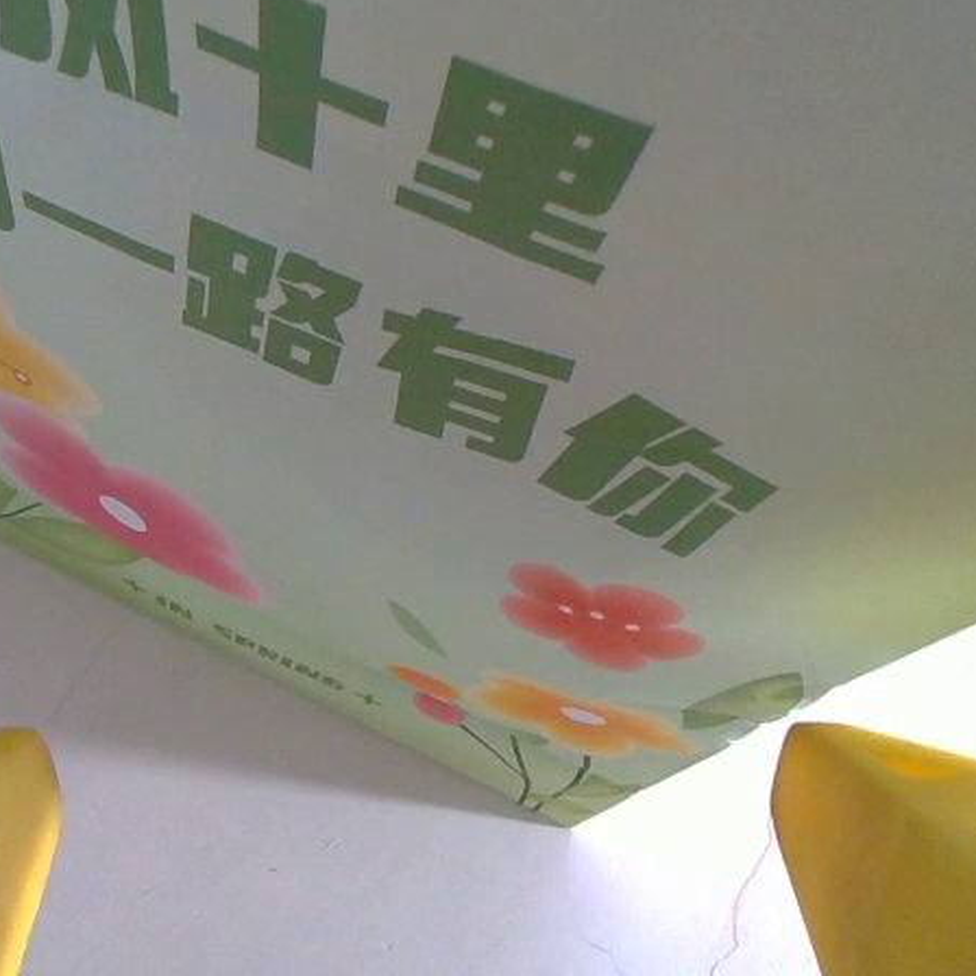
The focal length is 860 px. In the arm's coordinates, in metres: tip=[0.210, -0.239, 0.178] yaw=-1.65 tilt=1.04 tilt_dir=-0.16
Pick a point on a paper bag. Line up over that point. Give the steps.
Paper bag: at (421, 258)
Going straight down, the gripper lands at: (335, 917)
Offset right in the image ≈ -0.004 m
Offset up in the image ≈ 0.038 m
Image right, in the arm's axes = (cos(yaw), sin(yaw)) = (cos(-1.65), sin(-1.65)) = (-0.079, -0.997)
Image up, in the arm's axes = (-sin(yaw), cos(yaw)) = (0.997, -0.079)
Move = offset right * image right + offset up * image up = -0.004 * (-0.079, -0.997) + 0.038 * (0.997, -0.079) = (0.038, 0.001) m
Goal = tip + move = (0.210, -0.239) + (0.038, 0.001) = (0.248, -0.238) m
Length of the move = sqrt(0.038^2 + 0.001^2) = 0.038 m
Lined up already (within 0.02 m)? 0.038 >= 0.02, so no
